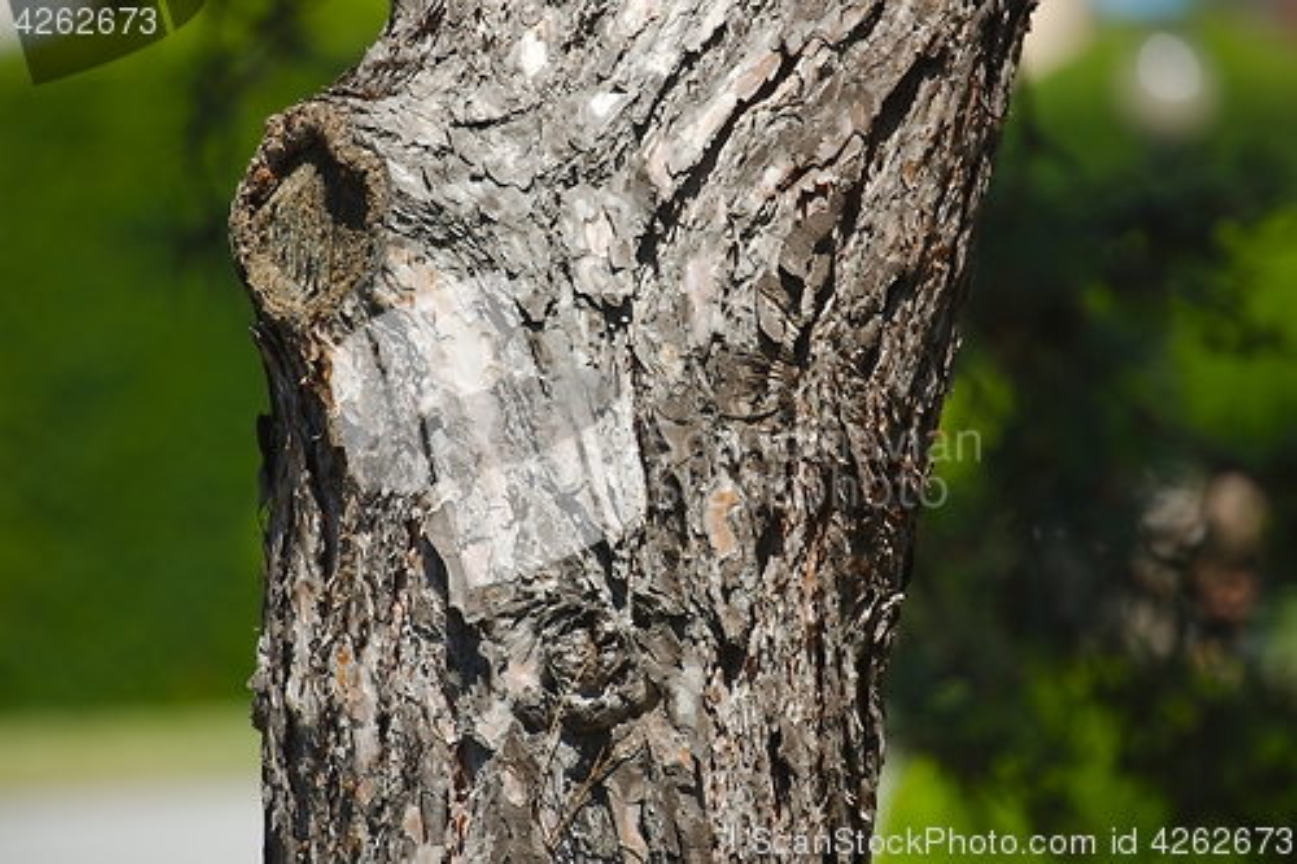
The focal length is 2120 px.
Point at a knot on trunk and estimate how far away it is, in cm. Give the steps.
Location: (309, 216)
Opposite edges: (291, 323), (325, 105)
Size in the image = sqrt((325 - 291)^2 + (323 - 105)^2) = 221 px
Real size: about 8.5 cm
Distance from the camera = focal length * real size / size in the image = 2120 * 8.5 / 221 = 81.5 cm
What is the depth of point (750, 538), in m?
0.804
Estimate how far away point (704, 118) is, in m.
0.815
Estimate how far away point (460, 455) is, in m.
0.789
